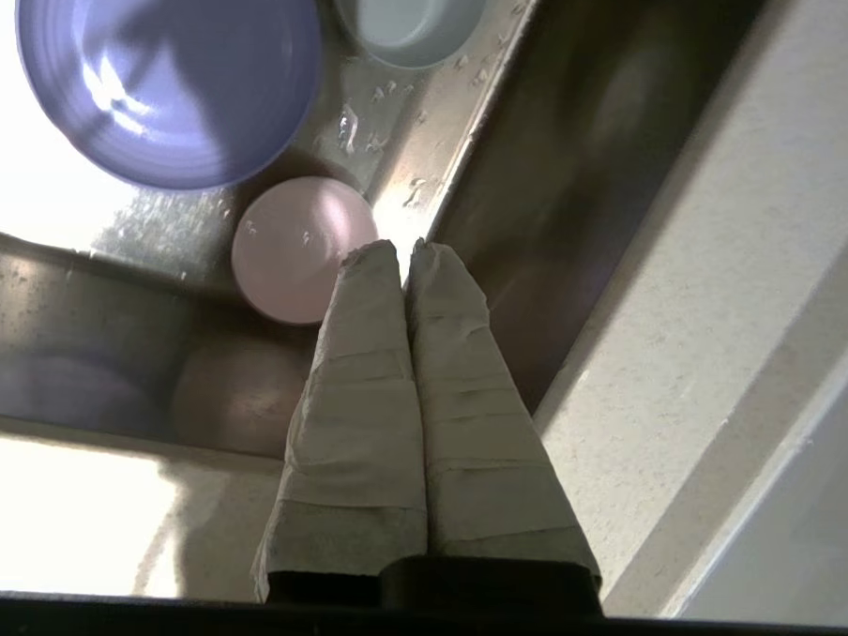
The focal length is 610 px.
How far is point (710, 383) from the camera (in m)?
0.399
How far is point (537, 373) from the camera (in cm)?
40.3
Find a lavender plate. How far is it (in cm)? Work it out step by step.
Position in the image: (170, 48)
Edges: (27, 76), (318, 76)
Span in pixels = 318 − 27 = 291 px
Actual span ≈ 19.7 cm
Distance = focal length × actual span ÷ span in pixels = 610 × 19.7 ÷ 291 = 41.3 cm
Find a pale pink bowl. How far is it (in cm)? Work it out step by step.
Position in the image: (307, 223)
Edges: (255, 307), (340, 182)
Span in pixels = √((340 − 255)² + (307 − 182)²) = 151 px
Actual span ≈ 12.2 cm
Distance = focal length × actual span ÷ span in pixels = 610 × 12.2 ÷ 151 = 49.3 cm
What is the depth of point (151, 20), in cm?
40.8
